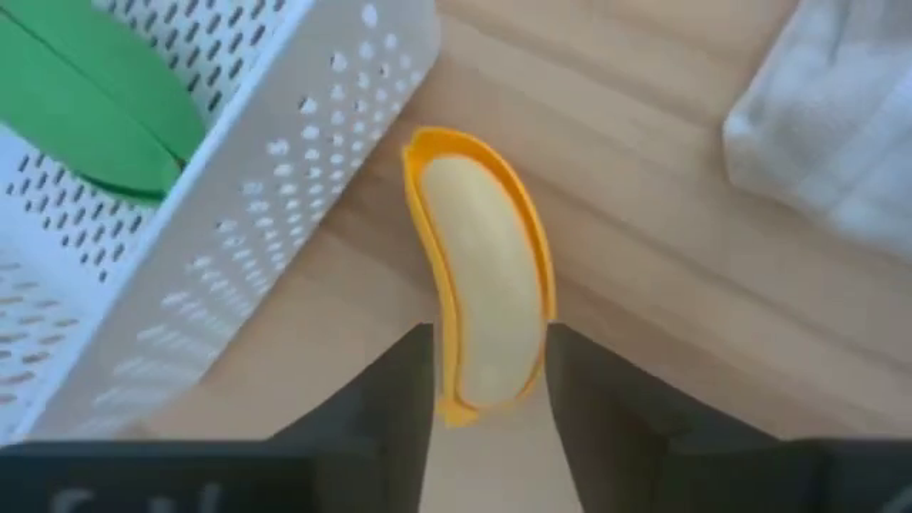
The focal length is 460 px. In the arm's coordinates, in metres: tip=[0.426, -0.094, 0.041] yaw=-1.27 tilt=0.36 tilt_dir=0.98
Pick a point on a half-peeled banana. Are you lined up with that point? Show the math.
Half-peeled banana: at (483, 291)
Spot straight below the gripper: (508, 318)
Error right in the image ≈ -0.007 m
Error up in the image ≈ 0.007 m
Image right, in the arm's axes = (cos(yaw), sin(yaw)) = (cos(-1.27), sin(-1.27)) = (0.296, -0.955)
Image up, in the arm's axes = (-sin(yaw), cos(yaw)) = (0.955, 0.296)
Move = error right × image right + error up × image up = -0.007 × (0.296, -0.955) + 0.007 × (0.955, 0.296) = (0.005, 0.009) m
Goal = tip + move = (0.426, -0.094) + (0.005, 0.009) = (0.431, -0.085) m
Length of the move = √(0.005² + 0.009²) = 0.010 m
Lined up (within 0.02 m)? 0.010 < 0.02, so yes
